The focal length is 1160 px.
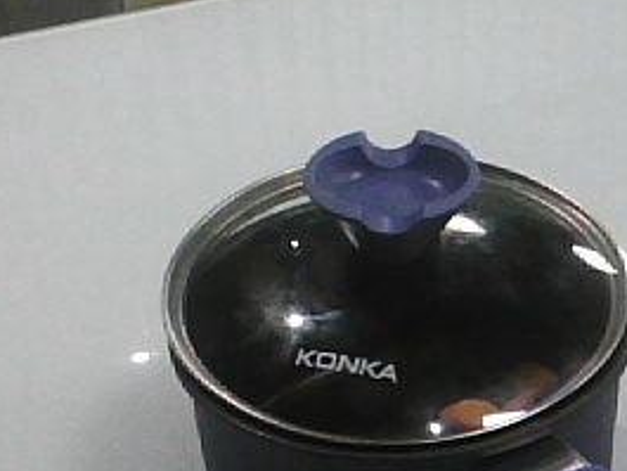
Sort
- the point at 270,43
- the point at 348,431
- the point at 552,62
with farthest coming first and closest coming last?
the point at 270,43
the point at 552,62
the point at 348,431

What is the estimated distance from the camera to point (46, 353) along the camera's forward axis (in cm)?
56.3

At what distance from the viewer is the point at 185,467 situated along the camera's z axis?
0.484m

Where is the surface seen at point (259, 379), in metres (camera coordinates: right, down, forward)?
(-0.018, 0.048, 0.385)

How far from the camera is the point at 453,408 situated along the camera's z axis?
364 mm

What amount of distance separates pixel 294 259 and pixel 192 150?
32.1 centimetres

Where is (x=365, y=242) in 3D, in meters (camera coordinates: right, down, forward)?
(0.018, 0.002, 0.394)

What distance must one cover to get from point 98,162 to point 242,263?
0.321 m

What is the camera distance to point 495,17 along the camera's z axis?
88.9 centimetres

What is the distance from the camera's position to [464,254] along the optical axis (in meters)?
0.415

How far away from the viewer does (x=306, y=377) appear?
1.244ft

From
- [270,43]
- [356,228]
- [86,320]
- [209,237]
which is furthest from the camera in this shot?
[270,43]

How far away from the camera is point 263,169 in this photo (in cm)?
71.1

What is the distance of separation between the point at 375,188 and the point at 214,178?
1.032 ft

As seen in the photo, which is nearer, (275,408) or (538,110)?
(275,408)

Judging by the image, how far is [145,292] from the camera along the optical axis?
60.2 centimetres

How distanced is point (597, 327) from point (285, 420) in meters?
0.112

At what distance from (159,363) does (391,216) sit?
199mm

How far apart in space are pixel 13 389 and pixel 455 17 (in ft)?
1.615

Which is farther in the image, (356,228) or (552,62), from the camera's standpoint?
(552,62)

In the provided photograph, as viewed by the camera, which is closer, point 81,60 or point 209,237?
point 209,237

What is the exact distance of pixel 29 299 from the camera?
60.7 centimetres

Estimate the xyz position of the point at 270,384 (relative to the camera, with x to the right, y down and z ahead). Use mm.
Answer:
(-14, 49, 382)
